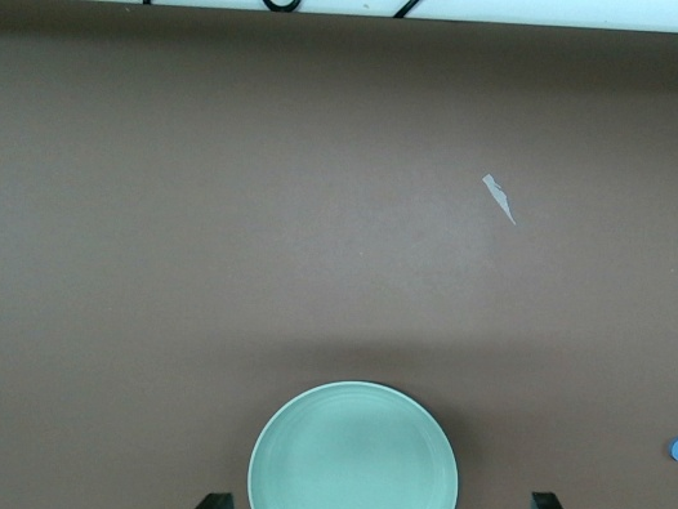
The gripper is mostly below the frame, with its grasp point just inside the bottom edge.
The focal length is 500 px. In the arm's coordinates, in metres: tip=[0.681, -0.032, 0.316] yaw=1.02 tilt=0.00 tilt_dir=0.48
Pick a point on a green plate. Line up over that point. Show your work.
Green plate: pixel (352, 470)
Where the gripper would land: (403, 348)
Error right in the image ≈ -0.053 m
Error up in the image ≈ -0.120 m
Image right, in the arm's axes = (cos(yaw), sin(yaw)) = (cos(1.02), sin(1.02)) = (0.523, 0.852)
Image up, in the arm's axes = (-sin(yaw), cos(yaw)) = (-0.852, 0.523)
Move = error right × image right + error up × image up = -0.053 × (0.523, 0.852) + (-0.120) × (-0.852, 0.523) = (0.075, -0.108) m
New position = tip + move = (0.681, -0.032) + (0.075, -0.108) = (0.756, -0.140) m
Length of the move = √(0.075² + (-0.108)²) = 0.131 m
Lined up before moving (within 0.02 m)? 0.131 ≥ 0.02, so no
